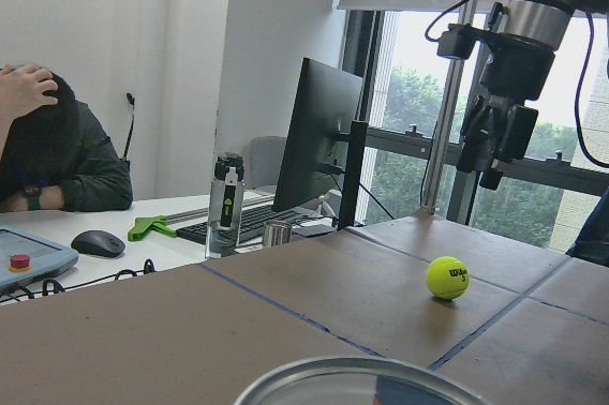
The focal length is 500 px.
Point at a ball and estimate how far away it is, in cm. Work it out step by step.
Pixel: (447, 278)
Edge pixels: (432, 262), (463, 293)
Size in the image = sqrt((463 - 432)^2 + (293 - 262)^2) = 44 px
Actual size: about 6.7 cm
Depth = focal length * actual size / size in the image = 500 * 6.7 / 44 = 76.1 cm
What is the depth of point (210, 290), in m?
0.695
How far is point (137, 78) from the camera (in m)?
2.485
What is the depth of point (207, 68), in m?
2.309
